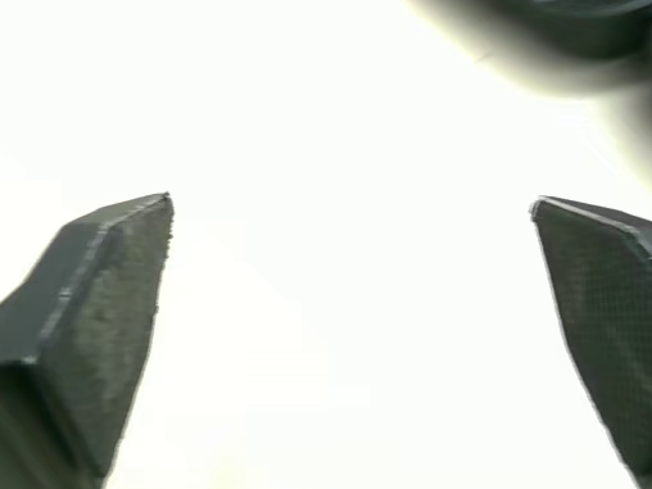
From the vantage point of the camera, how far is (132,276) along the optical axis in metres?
0.077

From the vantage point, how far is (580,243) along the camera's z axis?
0.082 meters

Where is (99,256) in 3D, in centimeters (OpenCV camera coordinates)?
(-3.0, 0.2, 6.6)

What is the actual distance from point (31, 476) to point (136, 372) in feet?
0.068

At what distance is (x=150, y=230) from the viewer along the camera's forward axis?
86mm

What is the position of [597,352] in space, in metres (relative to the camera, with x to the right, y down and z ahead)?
(0.041, 0.016, 0.077)

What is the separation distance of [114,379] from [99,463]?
1.1 centimetres

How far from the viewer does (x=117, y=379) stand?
71 mm

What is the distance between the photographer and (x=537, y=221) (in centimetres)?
9.9

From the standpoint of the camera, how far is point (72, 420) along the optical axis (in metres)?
0.061

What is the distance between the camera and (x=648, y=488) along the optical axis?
0.066 meters

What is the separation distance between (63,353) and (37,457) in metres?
0.013

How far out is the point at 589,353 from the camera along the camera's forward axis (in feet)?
0.259

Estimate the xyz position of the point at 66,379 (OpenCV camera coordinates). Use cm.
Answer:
(-3.0, 1.6, 5.9)

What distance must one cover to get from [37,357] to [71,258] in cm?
1.5

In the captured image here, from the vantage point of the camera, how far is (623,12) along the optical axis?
0.703ft

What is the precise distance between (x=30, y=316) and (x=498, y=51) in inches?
10.16
